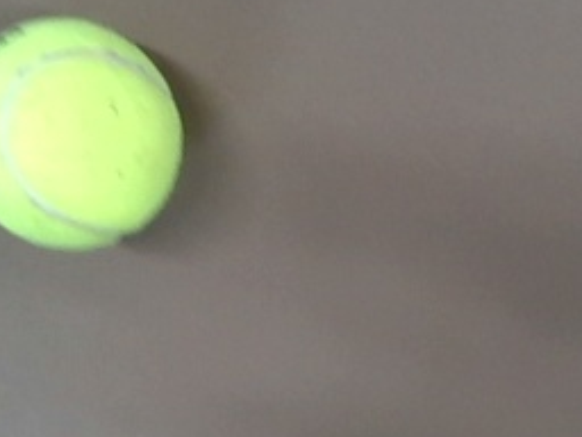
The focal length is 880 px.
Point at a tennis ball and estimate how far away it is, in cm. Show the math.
Position in the image: (67, 119)
Edges: (65, 19), (65, 249)
Size in pixels = 249 − 19 = 230 px
Real size ≈ 6.7 cm
Depth = focal length × real size / size in pixels = 880 × 6.7 / 230 = 25.6 cm
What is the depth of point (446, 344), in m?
0.317
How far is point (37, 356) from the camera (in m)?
0.337
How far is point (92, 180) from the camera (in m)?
0.252
